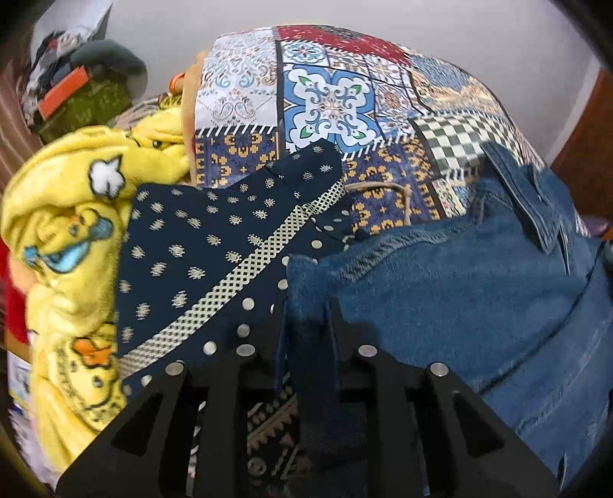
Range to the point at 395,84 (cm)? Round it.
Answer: 29 centimetres.
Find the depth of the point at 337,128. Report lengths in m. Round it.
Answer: Around 0.27 metres.
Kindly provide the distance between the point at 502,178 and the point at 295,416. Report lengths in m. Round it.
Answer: Roughly 0.25 metres in a straight line.
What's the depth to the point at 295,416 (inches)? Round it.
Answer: Its depth is about 4 inches.
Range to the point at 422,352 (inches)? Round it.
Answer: About 4 inches.
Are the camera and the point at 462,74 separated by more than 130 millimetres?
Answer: yes
